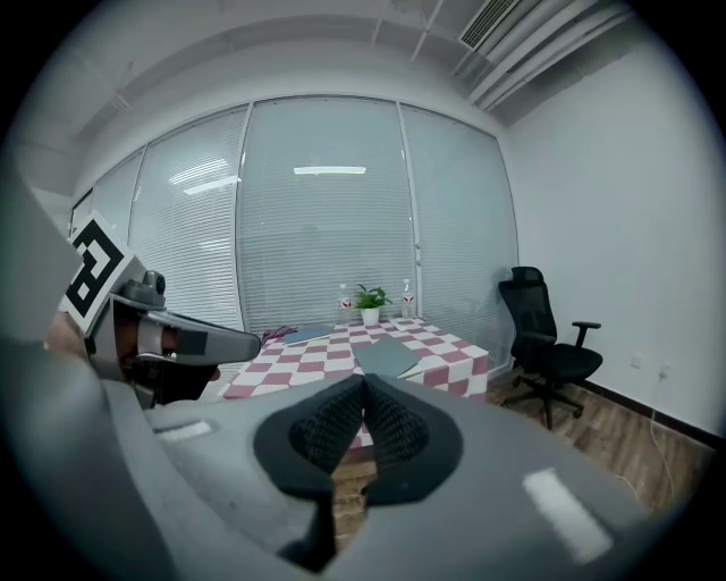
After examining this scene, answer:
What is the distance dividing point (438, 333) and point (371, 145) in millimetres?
1199

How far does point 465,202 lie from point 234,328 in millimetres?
1793

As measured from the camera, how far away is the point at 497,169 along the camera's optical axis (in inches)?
45.25

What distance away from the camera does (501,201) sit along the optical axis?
1176mm

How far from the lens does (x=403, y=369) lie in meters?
0.416

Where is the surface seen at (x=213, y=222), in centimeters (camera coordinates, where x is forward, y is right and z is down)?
(79.1, -89.8, -40.6)

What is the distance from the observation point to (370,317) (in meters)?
0.890

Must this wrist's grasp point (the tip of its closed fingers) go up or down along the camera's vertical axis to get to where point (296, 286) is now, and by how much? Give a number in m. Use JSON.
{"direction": "up", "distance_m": 0.076}

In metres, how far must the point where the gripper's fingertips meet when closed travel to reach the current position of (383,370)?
0.369

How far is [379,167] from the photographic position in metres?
0.956

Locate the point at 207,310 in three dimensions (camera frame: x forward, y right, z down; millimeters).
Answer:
(821, -952, 120)

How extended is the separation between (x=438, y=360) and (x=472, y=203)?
1249 millimetres

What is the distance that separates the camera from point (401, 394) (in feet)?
0.268

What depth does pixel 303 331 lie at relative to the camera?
83.0 cm

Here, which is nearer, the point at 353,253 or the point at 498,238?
the point at 353,253

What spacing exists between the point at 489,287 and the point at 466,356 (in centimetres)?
104.1

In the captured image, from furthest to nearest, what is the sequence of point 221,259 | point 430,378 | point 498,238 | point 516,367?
point 516,367
point 498,238
point 221,259
point 430,378

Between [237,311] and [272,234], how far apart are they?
492 mm

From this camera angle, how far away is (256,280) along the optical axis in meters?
0.883

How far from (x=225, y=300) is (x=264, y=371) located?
657 mm

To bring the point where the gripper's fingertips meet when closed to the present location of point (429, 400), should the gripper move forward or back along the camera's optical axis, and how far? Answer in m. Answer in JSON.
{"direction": "back", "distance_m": 0.036}

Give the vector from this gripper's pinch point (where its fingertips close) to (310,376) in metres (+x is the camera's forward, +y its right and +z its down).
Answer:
(0.341, -0.146, 0.192)

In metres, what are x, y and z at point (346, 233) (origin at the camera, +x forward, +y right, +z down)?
(0.954, -0.100, -0.331)

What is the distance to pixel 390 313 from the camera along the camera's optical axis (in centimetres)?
104.0

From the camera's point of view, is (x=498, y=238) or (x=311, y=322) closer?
(x=311, y=322)

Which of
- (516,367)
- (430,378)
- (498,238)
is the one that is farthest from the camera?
(516,367)
